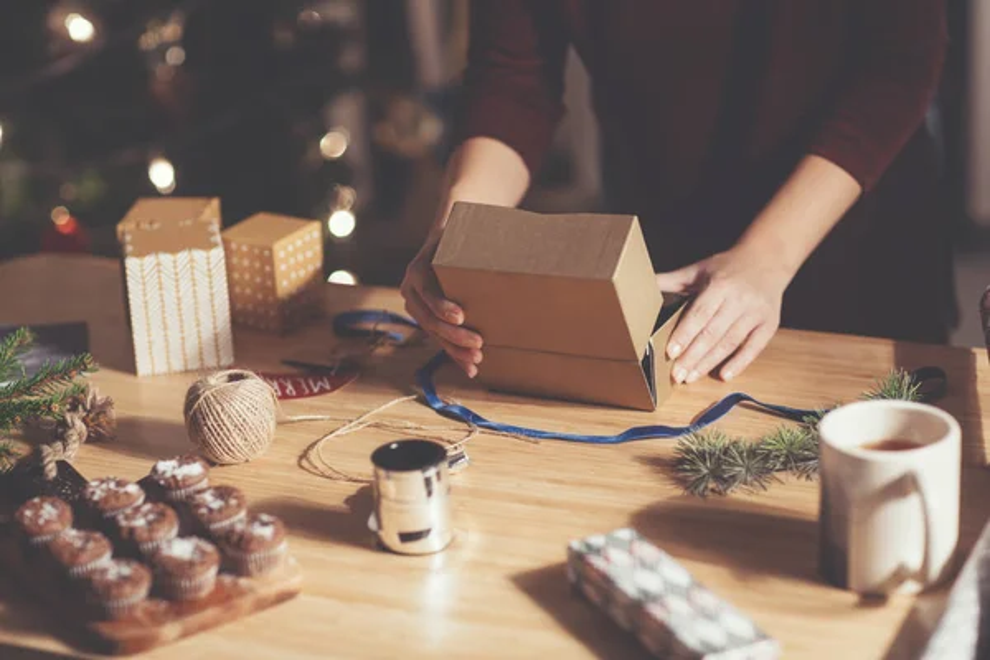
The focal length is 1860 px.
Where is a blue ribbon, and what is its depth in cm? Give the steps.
Pixel: (631, 434)
Edges: (334, 325), (933, 400)
Size in pixels = sqrt((933 - 334)^2 + (400 - 325)^2) = 604 px
True size ≈ 45.0 cm
Depth = focal length * true size / size in pixels = 1860 * 45.0 / 604 = 138.6 cm
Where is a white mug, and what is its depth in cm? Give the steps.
Pixel: (888, 497)
Edges: (885, 594), (891, 401)
Size in pixels = sqrt((891 - 885)^2 + (594 - 401)^2) = 193 px
True size ≈ 11.6 cm
Depth = focal length * true size / size in pixels = 1860 * 11.6 / 193 = 111.8 cm
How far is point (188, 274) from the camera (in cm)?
146.4
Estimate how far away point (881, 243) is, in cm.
171.4
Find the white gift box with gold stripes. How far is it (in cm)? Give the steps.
Pixel: (177, 286)
Edges: (167, 198), (185, 370)
Size in pixels = sqrt((185 - 167)^2 + (370 - 198)^2) = 173 px
True size ≈ 13.7 cm
Depth = focal length * true size / size in pixels = 1860 * 13.7 / 173 = 147.3 cm
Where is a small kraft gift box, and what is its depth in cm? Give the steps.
Pixel: (561, 302)
Edges: (446, 226), (670, 378)
Size in pixels = sqrt((670 - 446)^2 + (378 - 226)^2) = 271 px
True size ≈ 19.3 cm
Depth = focal length * true size / size in pixels = 1860 * 19.3 / 271 = 132.5 cm
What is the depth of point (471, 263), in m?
1.314
